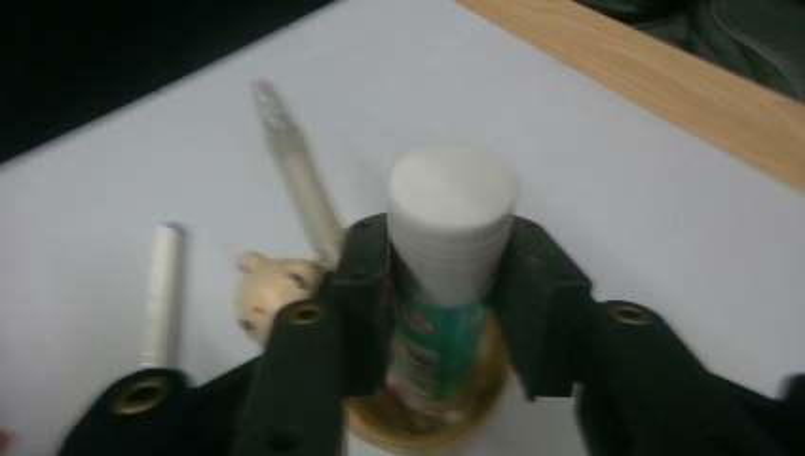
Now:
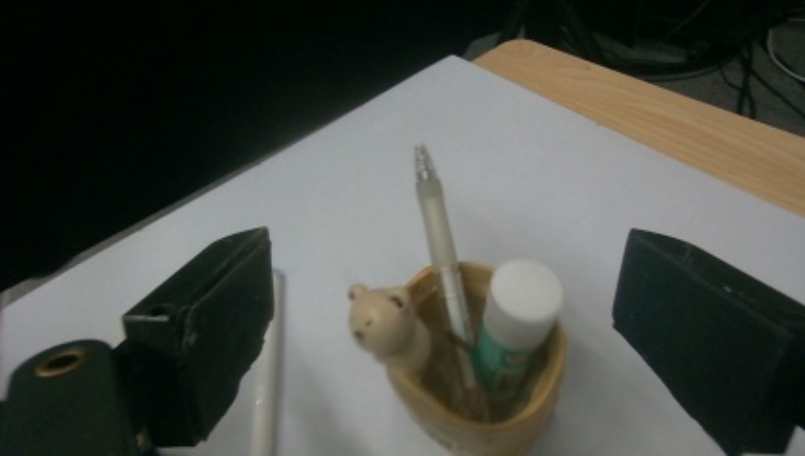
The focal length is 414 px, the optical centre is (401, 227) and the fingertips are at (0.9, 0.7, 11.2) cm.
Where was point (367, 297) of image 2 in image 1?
[263, 272]
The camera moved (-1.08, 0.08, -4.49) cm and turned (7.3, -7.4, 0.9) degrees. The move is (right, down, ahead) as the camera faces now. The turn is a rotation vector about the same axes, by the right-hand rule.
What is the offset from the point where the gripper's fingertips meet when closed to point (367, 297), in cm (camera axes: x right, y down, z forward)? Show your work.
In image 1: (263, 272)
Lens distortion: small
With the camera's turn undone = (263, 272) rotated by (-7.3, 7.4, -0.9) degrees = (319, 326)
Parallax in x = 319 - 367 = -48 px
Pixels from centre = 319 - 401 = -82 px
Depth = (focal length * move right - pixels from centre * move ahead) / parallax = (414 * (-1.08) - (-82) * (-4.49)) / (-48) = (-447.12 - 368.18) / (-48) = -815.3 / (-48) = 17.0 cm
Right of the camera = (x - centre x) * depth / focal length = (367 - 401) * 17.0 / 414 = -1.4 cm
Down from the camera = (y - centre y) * depth / focal length = (297 - 227) * 17.0 / 414 = 2.9 cm
From the fingertips = (right, down, depth) - fingertips = (-1.4, 2.9, 17.0) - (0.9, 0.7, 11.2) = (-2.3, 2.2, 5.8) cm
Between the fingers? no
